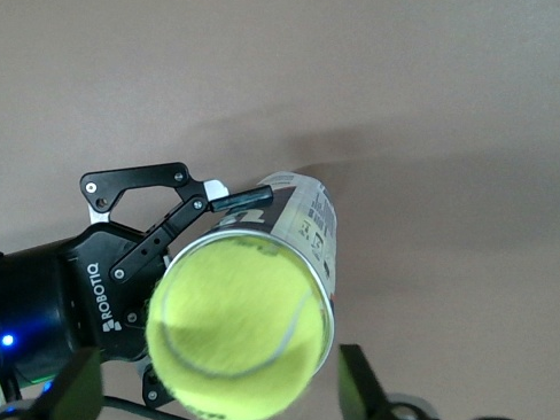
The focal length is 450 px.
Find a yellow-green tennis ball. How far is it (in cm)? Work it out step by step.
Pixel: (235, 331)
Edge pixels: (204, 244), (268, 416)
Apparent size = √((268 - 204)² + (416 - 244)²) = 184 px
Actual size ≈ 6.4 cm
Depth = focal length × actual size / apparent size = 450 × 6.4 / 184 = 15.7 cm
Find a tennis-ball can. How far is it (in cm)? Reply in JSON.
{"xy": [296, 223], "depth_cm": 22.0}
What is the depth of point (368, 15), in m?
0.34
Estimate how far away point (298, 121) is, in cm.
37.4
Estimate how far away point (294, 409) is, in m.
0.44
